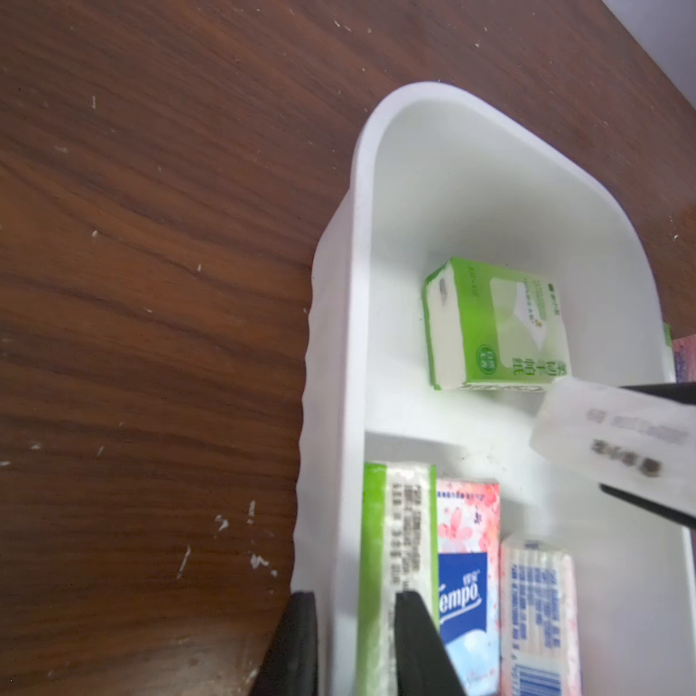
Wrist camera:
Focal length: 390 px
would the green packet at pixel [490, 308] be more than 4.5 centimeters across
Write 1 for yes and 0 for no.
1

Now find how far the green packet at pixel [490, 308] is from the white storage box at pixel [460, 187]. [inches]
Straight line: 2.1 inches.

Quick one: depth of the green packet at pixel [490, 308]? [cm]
Maybe 17.4 centimeters.

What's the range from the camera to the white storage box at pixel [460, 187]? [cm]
I'd estimate 17.3 centimeters.

